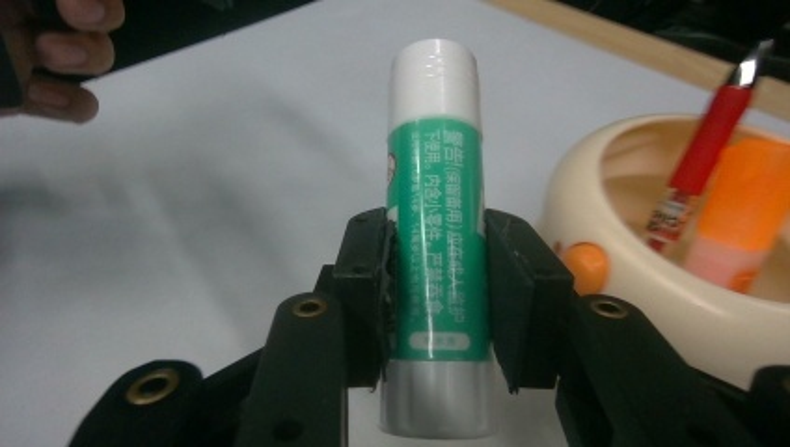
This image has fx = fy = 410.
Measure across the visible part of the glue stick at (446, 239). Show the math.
Physical size ~ 1.8 cm
Edges: (397, 239), (483, 239)
Apparent size = 483 - 397 = 86 px
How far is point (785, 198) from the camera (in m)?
0.13
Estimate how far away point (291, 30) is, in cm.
41.8
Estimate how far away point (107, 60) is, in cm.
18.1
